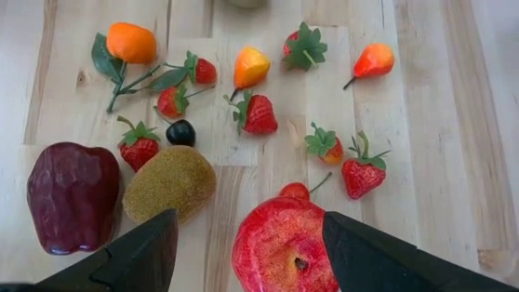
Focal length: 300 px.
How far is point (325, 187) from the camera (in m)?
0.257
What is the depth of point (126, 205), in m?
0.216
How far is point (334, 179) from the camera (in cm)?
25.8
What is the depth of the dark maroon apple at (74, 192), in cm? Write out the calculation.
True size ≈ 7.7 cm
Endpoints: (74, 143), (74, 251)
Size in pixels = 251 − 143 = 108 px
Distance = focal length × true size ÷ size in pixels = 300 × 7.7 ÷ 108 = 21.4 cm
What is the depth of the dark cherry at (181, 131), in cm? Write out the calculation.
True size ≈ 2.4 cm
Endpoints: (167, 130), (194, 133)
Size in pixels = √((194 − 167)² + (133 − 130)²) = 27 px
Distance = focal length × true size ÷ size in pixels = 300 × 2.4 ÷ 27 = 26.7 cm
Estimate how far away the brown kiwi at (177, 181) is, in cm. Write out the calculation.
True size ≈ 6.6 cm
Endpoints: (137, 222), (202, 157)
Size in pixels = √((202 − 137)² + (222 − 157)²) = 92 px
Distance = focal length × true size ÷ size in pixels = 300 × 6.6 ÷ 92 = 21.5 cm
